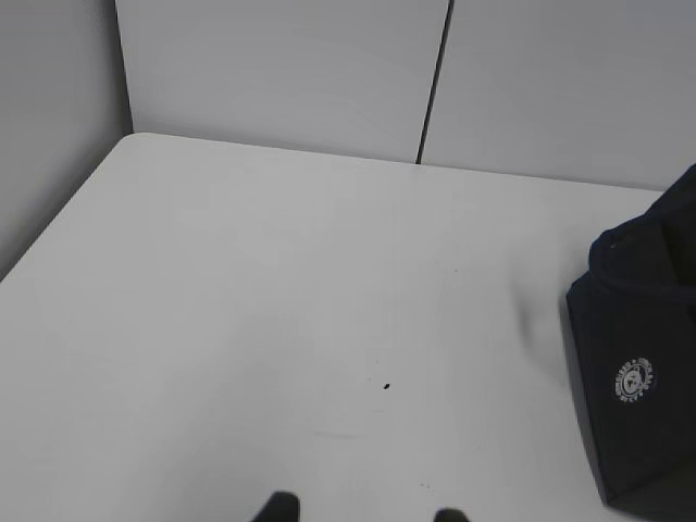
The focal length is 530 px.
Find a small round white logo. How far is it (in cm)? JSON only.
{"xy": [631, 381], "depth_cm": 33.5}
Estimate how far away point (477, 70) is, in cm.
52.3
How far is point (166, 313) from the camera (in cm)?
39.5
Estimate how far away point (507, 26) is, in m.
0.493
